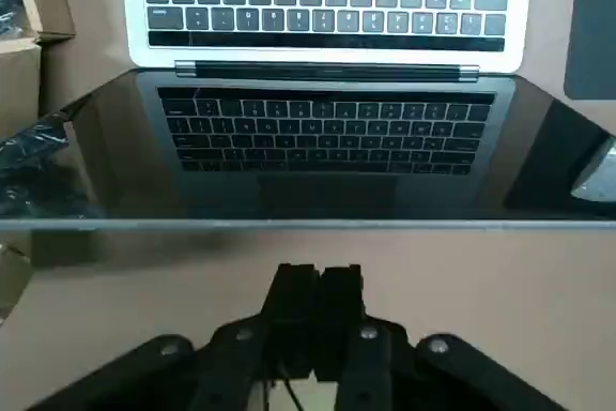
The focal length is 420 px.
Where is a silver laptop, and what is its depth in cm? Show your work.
Position in the image: (334, 35)
Edges: (128, 42), (523, 42)
Apparent size = 523 - 128 = 395 px
Actual size: about 30.6 cm
Distance = focal length * actual size / apparent size = 420 * 30.6 / 395 = 32.5 cm
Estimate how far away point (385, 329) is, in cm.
10.5
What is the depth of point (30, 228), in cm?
13.4
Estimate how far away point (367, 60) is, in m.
0.323
